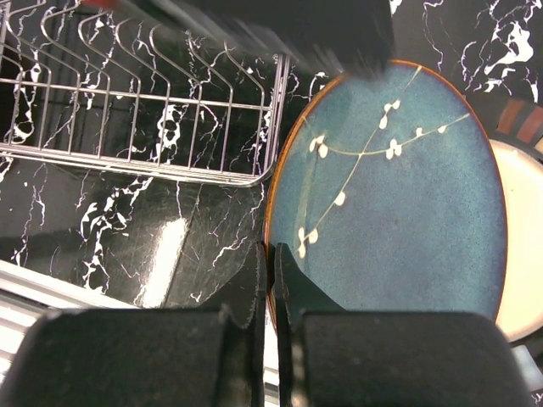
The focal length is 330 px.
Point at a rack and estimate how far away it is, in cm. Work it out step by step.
Location: (108, 92)
Edge pixels: (132, 174), (145, 23)
Size in pixels = √((145 - 132)² + (174 - 23)²) = 152 px
Physical size ≈ 16.0 cm
Depth = focal length · physical size / size in pixels = 330 · 16.0 / 152 = 34.7 cm
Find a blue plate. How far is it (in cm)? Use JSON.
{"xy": [387, 203], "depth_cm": 19.5}
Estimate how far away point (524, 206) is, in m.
0.255
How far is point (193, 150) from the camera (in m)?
0.330
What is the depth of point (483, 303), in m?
0.232
